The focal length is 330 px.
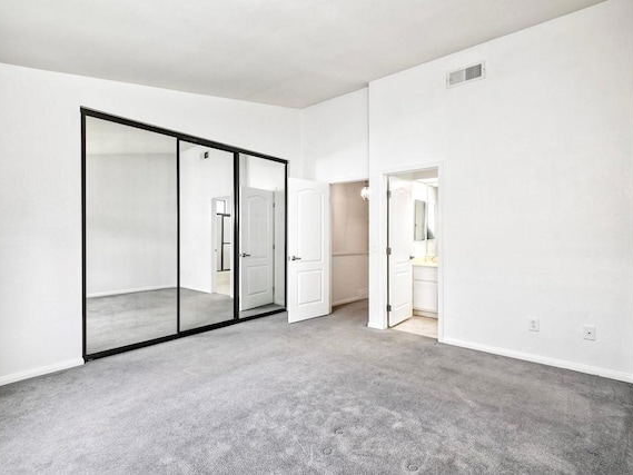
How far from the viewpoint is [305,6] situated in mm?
2701

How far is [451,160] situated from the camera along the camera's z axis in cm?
375

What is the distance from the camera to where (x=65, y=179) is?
3.25 m

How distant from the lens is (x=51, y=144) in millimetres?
3177

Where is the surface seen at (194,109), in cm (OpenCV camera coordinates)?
(-154, -162, 425)

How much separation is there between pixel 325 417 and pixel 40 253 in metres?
2.93

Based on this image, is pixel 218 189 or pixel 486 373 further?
pixel 218 189

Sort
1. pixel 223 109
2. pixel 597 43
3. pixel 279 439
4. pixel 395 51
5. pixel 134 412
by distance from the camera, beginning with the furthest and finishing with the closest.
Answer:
1. pixel 223 109
2. pixel 395 51
3. pixel 597 43
4. pixel 134 412
5. pixel 279 439

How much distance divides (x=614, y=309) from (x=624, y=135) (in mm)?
1509

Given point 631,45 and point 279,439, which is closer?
point 279,439

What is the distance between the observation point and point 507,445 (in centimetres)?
195

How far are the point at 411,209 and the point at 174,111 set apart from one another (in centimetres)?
344

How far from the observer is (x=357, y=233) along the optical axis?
21.5 feet

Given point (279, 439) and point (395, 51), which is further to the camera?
point (395, 51)

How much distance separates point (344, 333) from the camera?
168 inches

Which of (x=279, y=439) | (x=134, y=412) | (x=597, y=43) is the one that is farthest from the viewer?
(x=597, y=43)

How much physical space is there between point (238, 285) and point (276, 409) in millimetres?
2696

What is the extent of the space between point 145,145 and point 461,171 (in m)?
3.76

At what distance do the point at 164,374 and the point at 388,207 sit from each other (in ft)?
10.5

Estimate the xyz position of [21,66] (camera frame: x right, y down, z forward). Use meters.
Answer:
(-2.59, -1.51, 3.01)

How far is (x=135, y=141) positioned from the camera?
3.97 m

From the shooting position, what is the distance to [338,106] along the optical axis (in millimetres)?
4988

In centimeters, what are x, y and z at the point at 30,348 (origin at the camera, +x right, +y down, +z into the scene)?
(-257, 100, 307)
